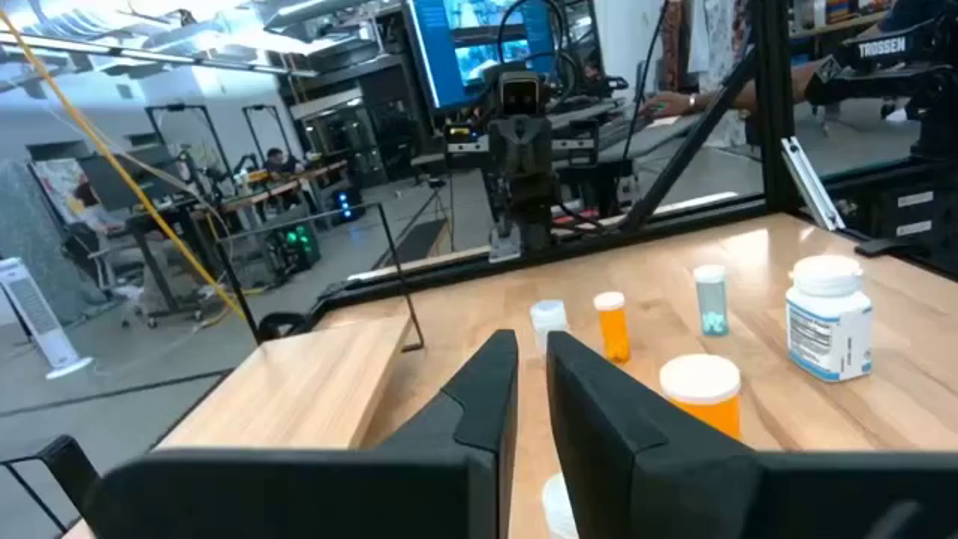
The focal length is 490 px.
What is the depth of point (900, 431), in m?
0.291
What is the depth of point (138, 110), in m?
4.655
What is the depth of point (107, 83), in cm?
454.2
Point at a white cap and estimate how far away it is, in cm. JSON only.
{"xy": [699, 379], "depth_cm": 28.3}
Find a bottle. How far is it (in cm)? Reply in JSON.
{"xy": [827, 300], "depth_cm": 33.7}
